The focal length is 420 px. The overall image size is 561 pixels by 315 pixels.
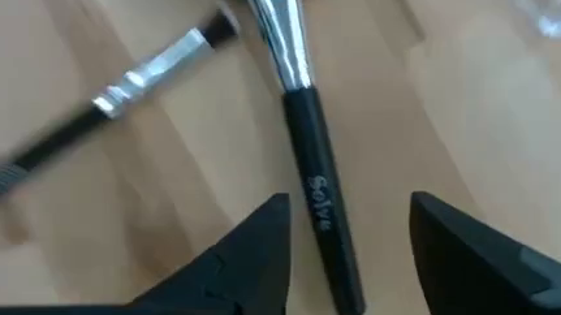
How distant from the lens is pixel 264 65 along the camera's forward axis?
139 millimetres

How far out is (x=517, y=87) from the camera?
0.134 metres

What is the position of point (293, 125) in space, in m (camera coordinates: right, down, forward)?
(0.004, -0.010, 0.130)

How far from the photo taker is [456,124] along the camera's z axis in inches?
5.28

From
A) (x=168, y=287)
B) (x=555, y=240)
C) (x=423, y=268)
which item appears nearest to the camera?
(x=168, y=287)

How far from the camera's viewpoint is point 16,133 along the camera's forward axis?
142 mm

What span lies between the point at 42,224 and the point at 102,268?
0.93 inches

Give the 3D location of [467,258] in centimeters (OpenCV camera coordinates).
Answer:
(3.3, 1.8, 7.3)

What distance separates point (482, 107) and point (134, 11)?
0.119 meters

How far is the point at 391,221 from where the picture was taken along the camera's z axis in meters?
0.133

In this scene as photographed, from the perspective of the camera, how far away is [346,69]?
0.451ft

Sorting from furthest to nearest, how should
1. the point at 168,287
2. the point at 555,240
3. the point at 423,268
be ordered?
the point at 555,240 > the point at 423,268 > the point at 168,287

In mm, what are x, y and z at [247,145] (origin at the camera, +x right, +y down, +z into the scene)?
(-10, -4, 137)

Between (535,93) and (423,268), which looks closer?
(423,268)

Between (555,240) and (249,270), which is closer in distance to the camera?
(249,270)

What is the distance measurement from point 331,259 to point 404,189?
0.032 m

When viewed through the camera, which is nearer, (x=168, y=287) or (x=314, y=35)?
(x=168, y=287)

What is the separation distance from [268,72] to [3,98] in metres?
0.086

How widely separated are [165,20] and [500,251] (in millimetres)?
121

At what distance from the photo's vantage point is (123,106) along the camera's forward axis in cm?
14.0

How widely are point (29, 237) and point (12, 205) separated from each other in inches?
0.46

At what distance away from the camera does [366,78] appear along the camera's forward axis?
13.7 centimetres

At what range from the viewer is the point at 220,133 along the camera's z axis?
138 mm
